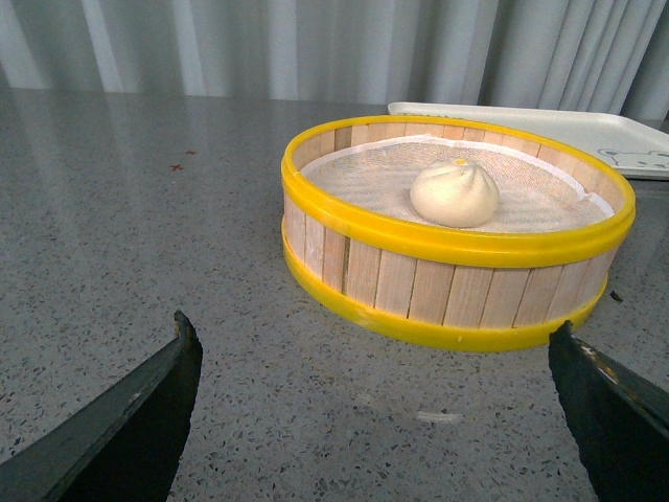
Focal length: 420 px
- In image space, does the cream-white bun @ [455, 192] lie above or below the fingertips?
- Above
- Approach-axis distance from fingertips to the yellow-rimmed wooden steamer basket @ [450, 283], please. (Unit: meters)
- 0.079 m
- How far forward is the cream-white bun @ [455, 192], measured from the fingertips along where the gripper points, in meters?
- 0.173 m
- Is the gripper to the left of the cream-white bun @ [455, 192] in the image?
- Yes
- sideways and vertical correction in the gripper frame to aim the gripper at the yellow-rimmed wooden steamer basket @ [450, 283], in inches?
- 1.7 in right; 1.4 in down
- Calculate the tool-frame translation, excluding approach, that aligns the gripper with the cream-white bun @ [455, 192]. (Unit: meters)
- 0.068 m right; 0.028 m down
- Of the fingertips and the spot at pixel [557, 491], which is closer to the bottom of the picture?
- The spot at pixel [557, 491]
